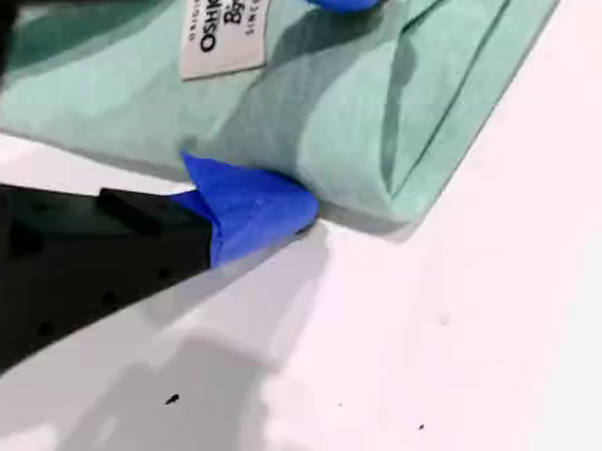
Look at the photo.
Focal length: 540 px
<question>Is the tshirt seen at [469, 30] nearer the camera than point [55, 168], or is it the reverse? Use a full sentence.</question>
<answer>From the camera's viewpoint, the closer of the tshirt seen at [469, 30] and point [55, 168] is the tshirt seen at [469, 30].</answer>
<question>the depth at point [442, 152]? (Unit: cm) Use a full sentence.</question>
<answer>Measured from the camera, point [442, 152] is 8.5 cm away.</answer>
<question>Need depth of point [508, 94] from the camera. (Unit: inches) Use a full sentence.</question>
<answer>The range from the camera to point [508, 94] is 3.2 in.</answer>
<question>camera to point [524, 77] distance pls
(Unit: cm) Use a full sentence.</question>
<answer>Point [524, 77] lies at roughly 8.2 cm from the camera.</answer>
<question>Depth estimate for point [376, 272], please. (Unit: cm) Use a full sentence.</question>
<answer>Point [376, 272] lies at roughly 8.4 cm from the camera.</answer>
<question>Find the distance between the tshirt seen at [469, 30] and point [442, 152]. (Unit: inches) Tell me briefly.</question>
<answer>Straight-line distance, the tshirt seen at [469, 30] to point [442, 152]: 0.8 in.</answer>
